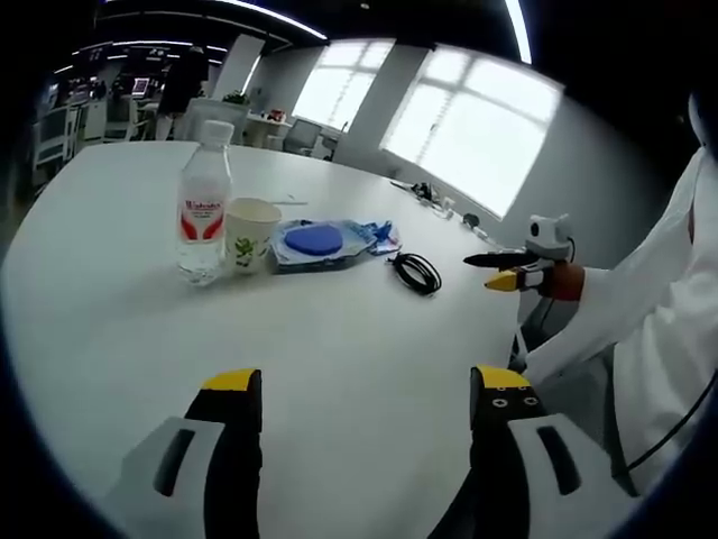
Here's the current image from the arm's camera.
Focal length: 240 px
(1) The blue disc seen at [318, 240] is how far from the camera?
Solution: The camera is 0.393 metres from the blue disc seen at [318, 240].
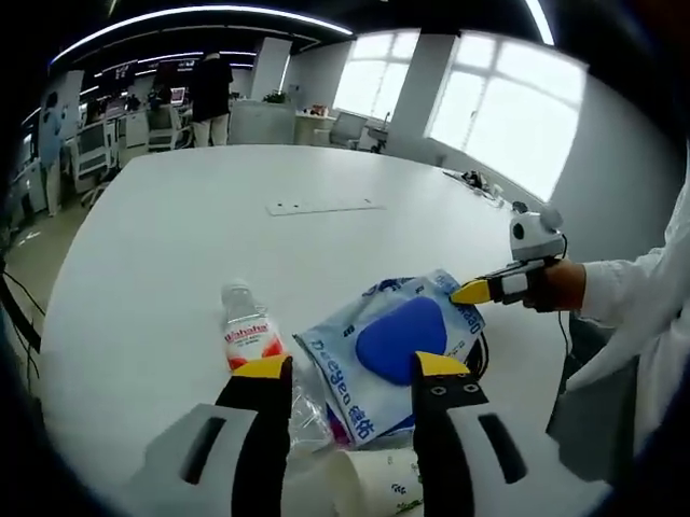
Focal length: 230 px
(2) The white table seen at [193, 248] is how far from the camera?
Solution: The camera is 0.277 metres from the white table seen at [193, 248].
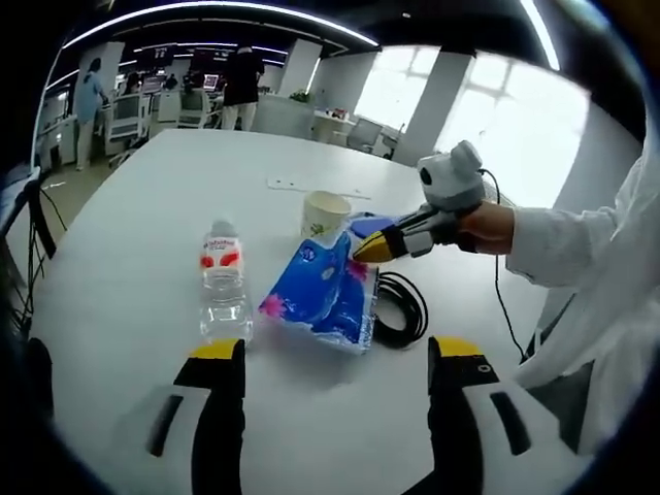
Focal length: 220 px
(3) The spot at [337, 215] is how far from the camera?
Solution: The camera is 0.298 metres from the spot at [337, 215].
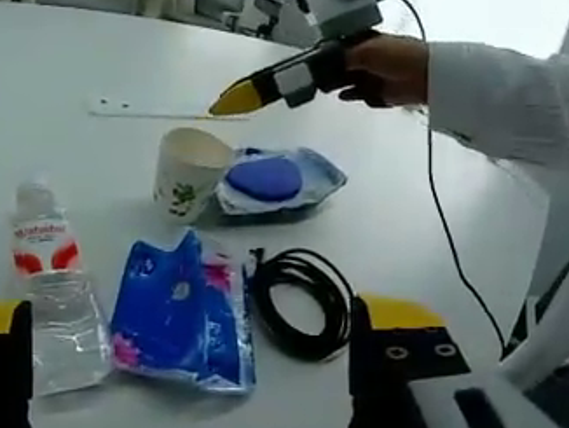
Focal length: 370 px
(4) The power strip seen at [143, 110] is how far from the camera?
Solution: The camera is 0.499 metres from the power strip seen at [143, 110].
